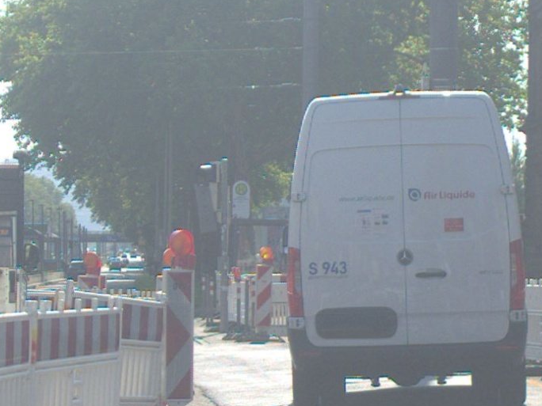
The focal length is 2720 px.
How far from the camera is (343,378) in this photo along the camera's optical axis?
22.8 m

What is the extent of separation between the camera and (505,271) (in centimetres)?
2173

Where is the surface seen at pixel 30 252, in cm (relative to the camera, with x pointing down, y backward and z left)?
(46, -2534, 225)

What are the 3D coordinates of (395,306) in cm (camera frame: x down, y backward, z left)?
(82, -2172, -100)

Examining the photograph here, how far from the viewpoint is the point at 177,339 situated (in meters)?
20.1

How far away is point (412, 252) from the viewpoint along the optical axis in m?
21.7

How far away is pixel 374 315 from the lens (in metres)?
21.8

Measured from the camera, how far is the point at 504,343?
856 inches

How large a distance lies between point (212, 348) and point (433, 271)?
1.87 m

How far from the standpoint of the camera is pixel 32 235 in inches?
996

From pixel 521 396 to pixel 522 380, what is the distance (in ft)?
1.16

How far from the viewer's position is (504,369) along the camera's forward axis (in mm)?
22365

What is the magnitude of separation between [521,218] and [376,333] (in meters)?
1.48

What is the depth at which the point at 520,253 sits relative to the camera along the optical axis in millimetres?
21765

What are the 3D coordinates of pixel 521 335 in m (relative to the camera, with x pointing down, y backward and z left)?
(1.05, -21.72, -1.99)
